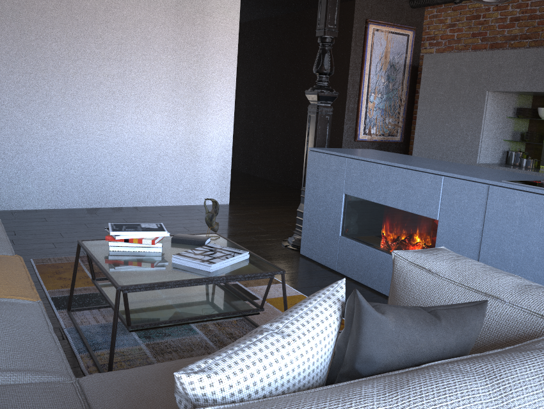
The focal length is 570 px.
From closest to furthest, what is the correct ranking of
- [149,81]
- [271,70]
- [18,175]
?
1. [18,175]
2. [149,81]
3. [271,70]

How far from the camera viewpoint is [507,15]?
6232 millimetres

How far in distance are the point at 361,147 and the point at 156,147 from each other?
269cm

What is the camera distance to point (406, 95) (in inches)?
289

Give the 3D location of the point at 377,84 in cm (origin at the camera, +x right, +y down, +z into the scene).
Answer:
(132, -148, 708)

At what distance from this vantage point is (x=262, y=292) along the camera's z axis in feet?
11.4

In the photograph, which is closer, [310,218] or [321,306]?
[321,306]

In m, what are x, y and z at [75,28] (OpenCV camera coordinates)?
(-1.82, -1.63, 5.31)

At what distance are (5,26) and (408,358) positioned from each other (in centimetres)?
502

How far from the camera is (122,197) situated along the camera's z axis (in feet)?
19.1

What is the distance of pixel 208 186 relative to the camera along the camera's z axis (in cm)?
626

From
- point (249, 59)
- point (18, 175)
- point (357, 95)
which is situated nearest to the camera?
point (18, 175)

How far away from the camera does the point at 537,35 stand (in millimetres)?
5926

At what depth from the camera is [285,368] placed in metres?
1.06

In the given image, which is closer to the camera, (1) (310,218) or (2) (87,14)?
(1) (310,218)

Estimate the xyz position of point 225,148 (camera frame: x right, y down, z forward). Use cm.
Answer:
(-51, -62, 628)

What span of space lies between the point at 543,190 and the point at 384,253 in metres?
1.16

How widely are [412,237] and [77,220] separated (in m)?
3.08

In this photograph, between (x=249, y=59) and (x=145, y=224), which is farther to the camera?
(x=249, y=59)

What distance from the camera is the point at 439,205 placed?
3153 millimetres

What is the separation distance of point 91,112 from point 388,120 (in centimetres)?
368

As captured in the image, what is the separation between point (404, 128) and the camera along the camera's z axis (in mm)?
7499

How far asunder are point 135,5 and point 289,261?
3.06 metres
